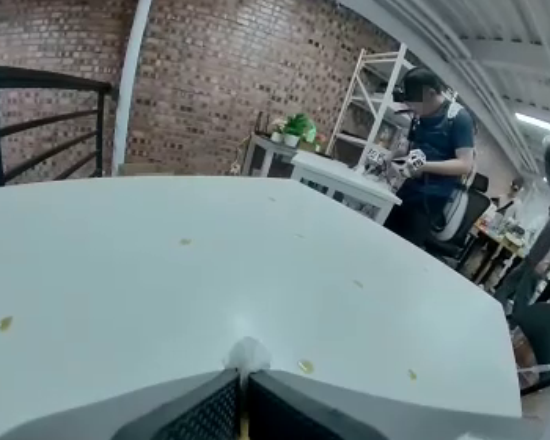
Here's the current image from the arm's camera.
what is distance of the surface at 189,157 to the camera
(Unit: metres) Answer in a sentence.
The surface at 189,157 sits about 2.306 m away.
how much further back is the surface at 190,267 compared to the surface at 315,354
(Unit: metres) Answer in a sentence.
It's 0.047 m deeper.
Give the depth of the surface at 93,249 relative to the camera. (Unit: metres) Tell me briefly.
Around 0.180 m.
Camera-to-surface at 436,90 range in metres? Answer in a sentence.
The depth is 1.084 m.
